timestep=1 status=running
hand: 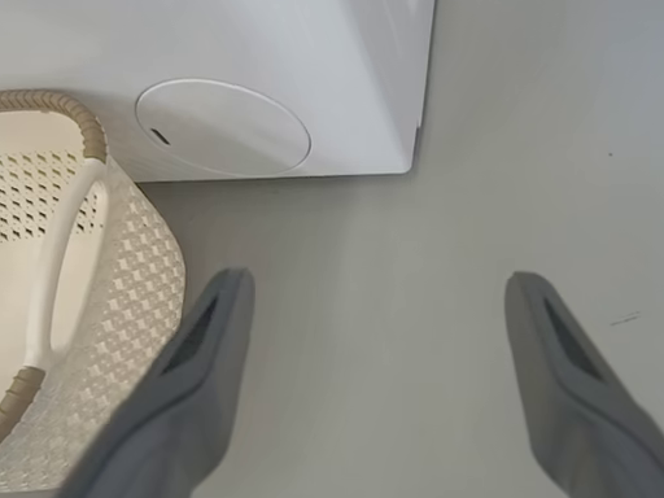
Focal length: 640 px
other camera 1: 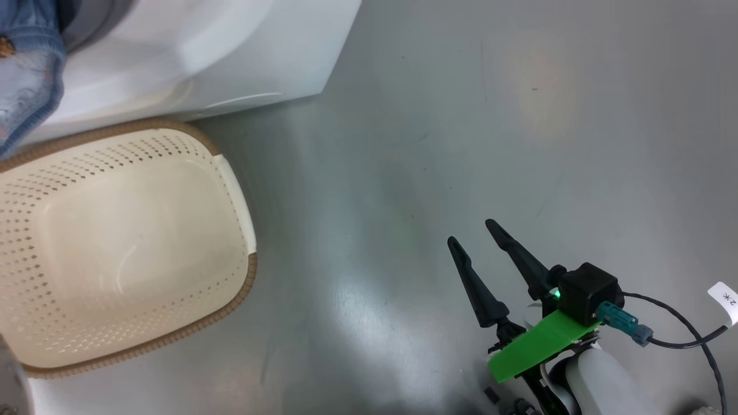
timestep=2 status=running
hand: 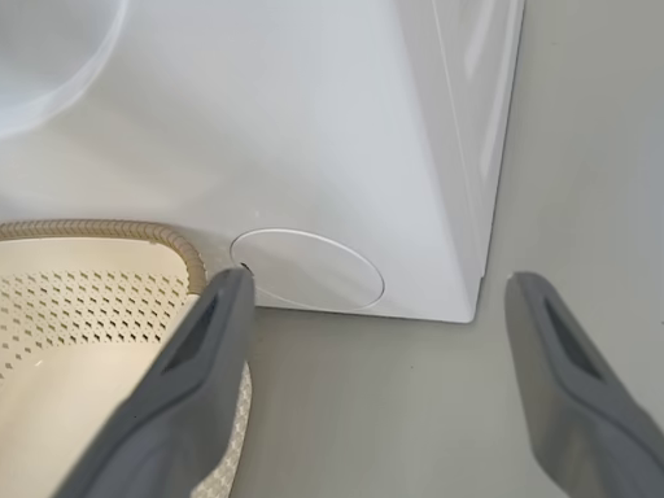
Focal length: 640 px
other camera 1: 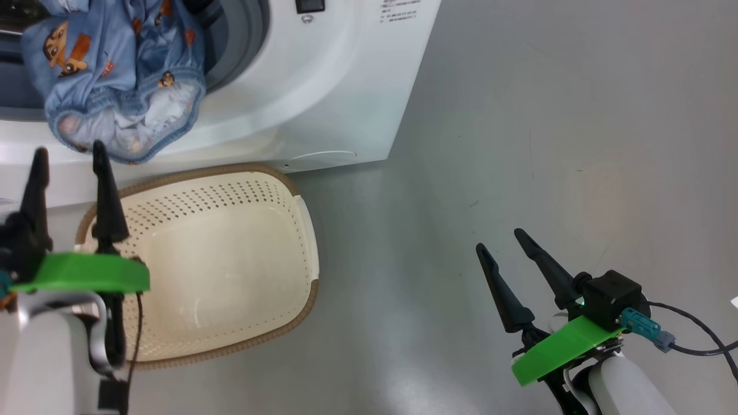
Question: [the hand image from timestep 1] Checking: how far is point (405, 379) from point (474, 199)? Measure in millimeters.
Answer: 121 millimetres

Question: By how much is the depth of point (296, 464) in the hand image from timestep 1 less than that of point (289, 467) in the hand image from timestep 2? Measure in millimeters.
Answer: 72 millimetres

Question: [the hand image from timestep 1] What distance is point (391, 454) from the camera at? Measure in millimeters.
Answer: 358 millimetres

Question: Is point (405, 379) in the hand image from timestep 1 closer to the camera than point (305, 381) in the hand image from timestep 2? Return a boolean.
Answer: true

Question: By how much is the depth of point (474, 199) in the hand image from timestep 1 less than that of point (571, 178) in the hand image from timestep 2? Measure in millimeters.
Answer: 98 millimetres

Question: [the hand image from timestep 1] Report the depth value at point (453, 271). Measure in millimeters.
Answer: 388 millimetres

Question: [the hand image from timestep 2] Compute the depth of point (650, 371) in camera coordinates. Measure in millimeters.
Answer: 405 millimetres

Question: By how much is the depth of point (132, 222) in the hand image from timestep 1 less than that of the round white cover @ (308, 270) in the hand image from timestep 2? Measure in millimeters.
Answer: 71 millimetres

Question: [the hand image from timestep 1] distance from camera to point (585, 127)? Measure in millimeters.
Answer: 398 millimetres

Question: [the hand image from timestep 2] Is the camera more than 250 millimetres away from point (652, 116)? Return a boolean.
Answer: true

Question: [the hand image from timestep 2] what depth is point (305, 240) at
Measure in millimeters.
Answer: 397 millimetres

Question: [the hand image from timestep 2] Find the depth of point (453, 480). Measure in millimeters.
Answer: 408 millimetres

